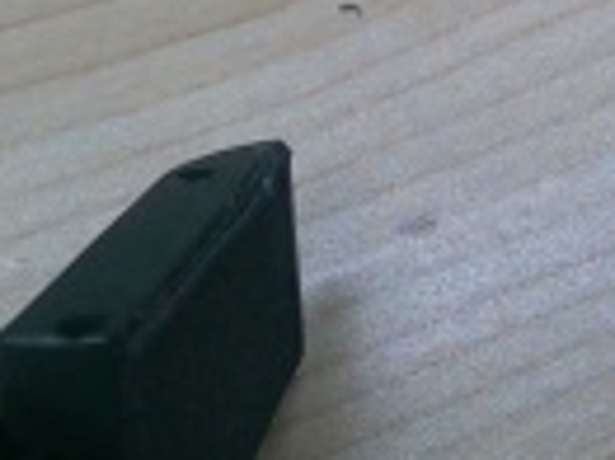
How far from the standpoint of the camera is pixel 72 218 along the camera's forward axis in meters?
0.126

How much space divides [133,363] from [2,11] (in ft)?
0.281

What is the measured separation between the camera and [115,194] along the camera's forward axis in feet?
0.413

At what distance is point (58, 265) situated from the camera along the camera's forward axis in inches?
4.84

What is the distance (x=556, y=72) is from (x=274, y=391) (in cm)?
5.3

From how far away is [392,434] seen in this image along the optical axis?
108 millimetres

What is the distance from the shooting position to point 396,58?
12.7cm

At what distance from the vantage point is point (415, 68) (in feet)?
0.411

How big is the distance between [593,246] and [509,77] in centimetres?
2.4

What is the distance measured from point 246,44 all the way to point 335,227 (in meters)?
0.028

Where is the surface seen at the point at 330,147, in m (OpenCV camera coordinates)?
(0.003, -0.010, 0.123)

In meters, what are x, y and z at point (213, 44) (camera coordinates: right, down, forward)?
(-0.011, -0.023, 0.132)

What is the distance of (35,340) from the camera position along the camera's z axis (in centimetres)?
6.8

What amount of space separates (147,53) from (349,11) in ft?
0.083

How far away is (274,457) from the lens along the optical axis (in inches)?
4.31

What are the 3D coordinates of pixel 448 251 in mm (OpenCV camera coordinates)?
(16, 2, 115)

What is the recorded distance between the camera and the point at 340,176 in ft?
0.398
